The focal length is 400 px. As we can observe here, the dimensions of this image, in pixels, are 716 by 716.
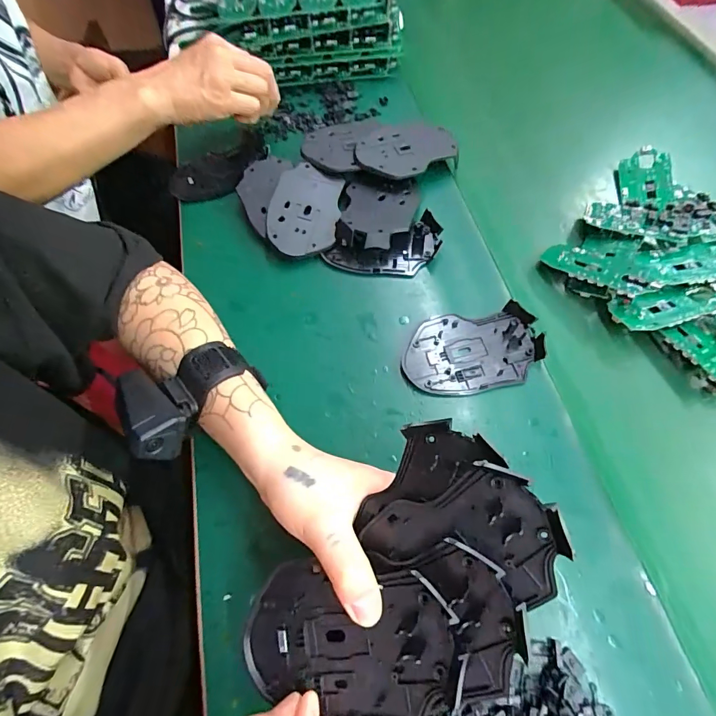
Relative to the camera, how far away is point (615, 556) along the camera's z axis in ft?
0.899

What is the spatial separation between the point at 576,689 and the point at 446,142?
0.473 meters

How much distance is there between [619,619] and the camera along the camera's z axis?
26.0 centimetres

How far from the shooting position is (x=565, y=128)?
96.3cm

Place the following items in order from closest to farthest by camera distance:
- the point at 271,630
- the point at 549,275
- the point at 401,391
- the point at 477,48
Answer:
the point at 271,630
the point at 401,391
the point at 549,275
the point at 477,48

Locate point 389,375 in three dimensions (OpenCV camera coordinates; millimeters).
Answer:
(26, 15, 343)

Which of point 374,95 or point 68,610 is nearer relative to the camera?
point 68,610

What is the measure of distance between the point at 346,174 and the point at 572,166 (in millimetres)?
868

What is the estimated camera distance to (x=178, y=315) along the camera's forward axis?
30.6cm

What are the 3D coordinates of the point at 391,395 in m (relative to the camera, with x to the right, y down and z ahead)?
(0.027, 0.031, 0.334)

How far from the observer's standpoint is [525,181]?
1058 mm

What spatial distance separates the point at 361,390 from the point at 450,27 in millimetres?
788

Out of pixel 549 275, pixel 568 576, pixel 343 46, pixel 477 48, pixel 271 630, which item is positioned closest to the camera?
pixel 271 630

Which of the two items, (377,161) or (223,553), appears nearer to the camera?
(223,553)

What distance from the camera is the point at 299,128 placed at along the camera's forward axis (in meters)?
0.488

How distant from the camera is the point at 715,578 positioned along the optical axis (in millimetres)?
274

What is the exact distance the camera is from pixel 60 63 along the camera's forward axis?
57.2 cm

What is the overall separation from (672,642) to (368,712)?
20.2 cm

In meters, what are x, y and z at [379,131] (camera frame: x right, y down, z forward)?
(0.023, -0.241, 0.429)

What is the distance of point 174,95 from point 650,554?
55.7 cm

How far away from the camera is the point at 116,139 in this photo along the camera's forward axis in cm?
40.1

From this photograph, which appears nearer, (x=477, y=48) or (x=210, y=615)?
(x=210, y=615)

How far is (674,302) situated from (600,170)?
0.822m
